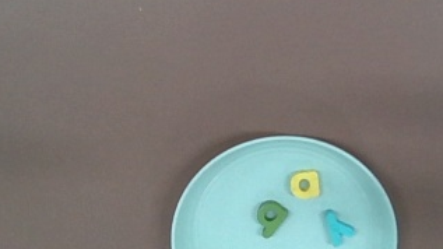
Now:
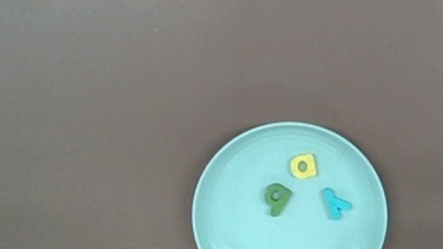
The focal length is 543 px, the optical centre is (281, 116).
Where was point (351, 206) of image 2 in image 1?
[355, 231]
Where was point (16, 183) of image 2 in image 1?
out of view
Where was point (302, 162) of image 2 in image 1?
[304, 180]
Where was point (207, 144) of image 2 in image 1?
[194, 150]
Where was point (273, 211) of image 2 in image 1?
[265, 232]
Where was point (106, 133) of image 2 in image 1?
[74, 127]
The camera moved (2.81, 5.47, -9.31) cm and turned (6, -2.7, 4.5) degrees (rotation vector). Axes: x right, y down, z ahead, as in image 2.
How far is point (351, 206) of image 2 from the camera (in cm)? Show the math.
Same point in image 1: (355, 231)
Lens distortion: small
Without the rotation = (355, 231) rotated by (-6, 2.7, -4.5) degrees = (395, 286)
Disparity in y = 286 - 206 = 80 px
Pixels from centre = 286 - 116 = 170 px
Depth = (focal length * move down - pixels from centre * move ahead) / disparity = (543 * 5.47 - 170 * (-9.31)) / 80 = (2970.21 - (-1582.7)) / 80 = 4552.91 / 80 = 56.9 cm
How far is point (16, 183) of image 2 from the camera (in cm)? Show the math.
Same point in image 1: out of view, so can't triangulate
Depth by eye ≈ 58.0 cm
